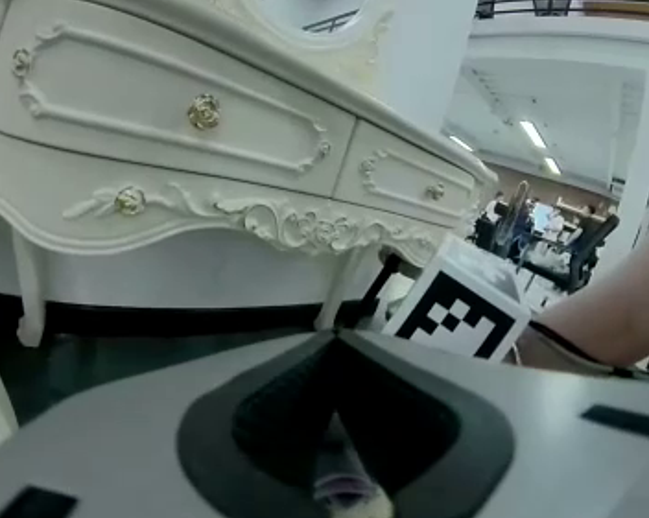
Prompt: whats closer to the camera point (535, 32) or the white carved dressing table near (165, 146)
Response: the white carved dressing table near (165, 146)

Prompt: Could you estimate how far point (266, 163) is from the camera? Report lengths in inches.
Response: about 11.6 inches

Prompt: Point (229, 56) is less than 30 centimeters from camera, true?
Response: yes

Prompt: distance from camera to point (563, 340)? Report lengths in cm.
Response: about 16.0 centimeters

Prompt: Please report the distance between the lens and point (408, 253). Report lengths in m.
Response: about 0.530 meters

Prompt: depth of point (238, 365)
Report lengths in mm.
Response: about 91 millimeters

